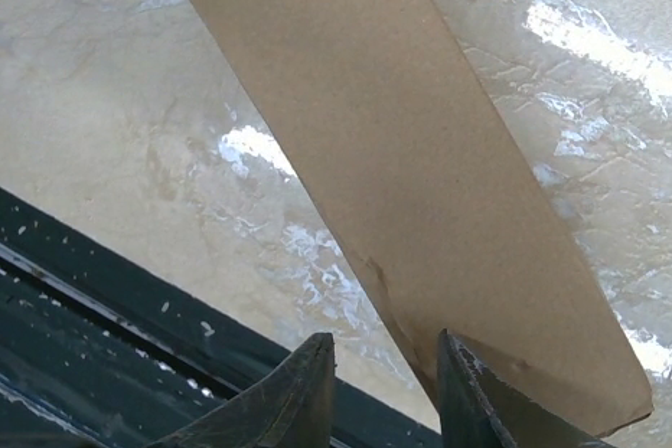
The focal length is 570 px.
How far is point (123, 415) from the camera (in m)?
0.296
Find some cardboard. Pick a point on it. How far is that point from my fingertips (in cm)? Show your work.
Where the fingertips would meet: at (383, 345), depth ≈ 14.9 cm
Cardboard: at (325, 22), depth ≈ 14.7 cm
Forward = object depth - fingertip depth = 14.7 - 14.9 = -0.2 cm
Right of the fingertips ≈ -1.5 cm
Down from the fingertips ≈ -8.4 cm
Distance = √(forward² + right² + down²) = √((-0.2)² + (-1.5)² + (-8.4)²) = 8.5 cm
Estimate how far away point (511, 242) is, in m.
0.143
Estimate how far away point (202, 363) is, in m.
0.284
